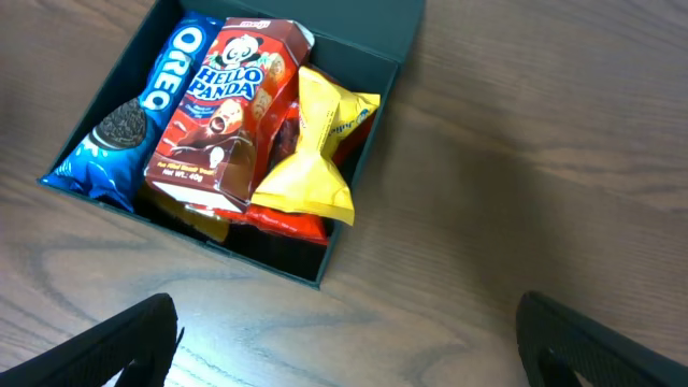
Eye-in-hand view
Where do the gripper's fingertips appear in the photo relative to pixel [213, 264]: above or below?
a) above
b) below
b) below
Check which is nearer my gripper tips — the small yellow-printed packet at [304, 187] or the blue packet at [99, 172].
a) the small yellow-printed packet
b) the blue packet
a) the small yellow-printed packet
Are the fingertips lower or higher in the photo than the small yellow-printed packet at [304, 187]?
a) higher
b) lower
b) lower
